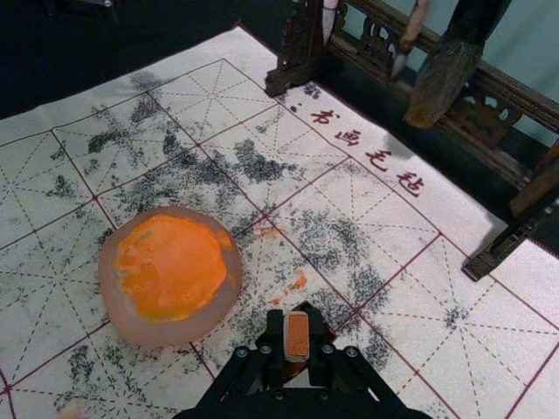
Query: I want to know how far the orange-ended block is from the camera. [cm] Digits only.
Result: 14.2
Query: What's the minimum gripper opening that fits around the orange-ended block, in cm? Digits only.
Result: 1.1
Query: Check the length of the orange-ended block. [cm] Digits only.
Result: 2.0
